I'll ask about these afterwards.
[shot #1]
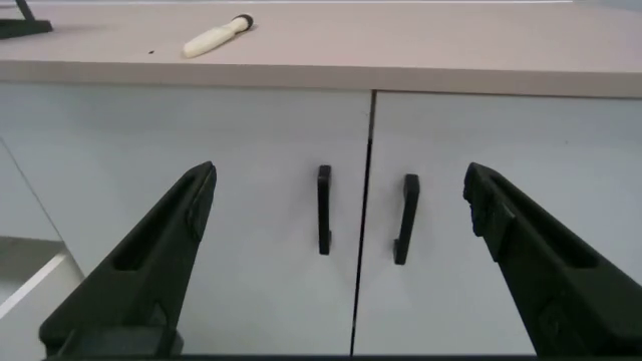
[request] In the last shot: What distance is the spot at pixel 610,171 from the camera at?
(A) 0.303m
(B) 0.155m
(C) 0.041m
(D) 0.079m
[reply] (A)
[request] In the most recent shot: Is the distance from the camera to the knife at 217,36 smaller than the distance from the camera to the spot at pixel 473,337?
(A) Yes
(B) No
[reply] (A)
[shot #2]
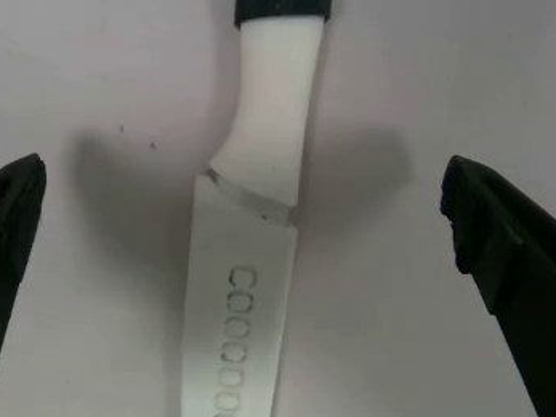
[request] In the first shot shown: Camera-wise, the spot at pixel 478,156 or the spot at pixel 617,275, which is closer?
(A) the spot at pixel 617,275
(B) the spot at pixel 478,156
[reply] (A)
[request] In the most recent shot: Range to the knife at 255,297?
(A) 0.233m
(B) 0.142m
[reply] (B)
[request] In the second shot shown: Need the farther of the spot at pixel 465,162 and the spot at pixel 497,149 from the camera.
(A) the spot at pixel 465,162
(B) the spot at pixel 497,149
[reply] (B)
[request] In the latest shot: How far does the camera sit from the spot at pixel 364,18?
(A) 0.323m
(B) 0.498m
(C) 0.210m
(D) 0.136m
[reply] (D)
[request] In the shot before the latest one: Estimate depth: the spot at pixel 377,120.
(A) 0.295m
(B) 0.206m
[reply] (A)
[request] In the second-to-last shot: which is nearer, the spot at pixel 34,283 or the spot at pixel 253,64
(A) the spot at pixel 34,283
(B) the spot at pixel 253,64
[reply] (B)
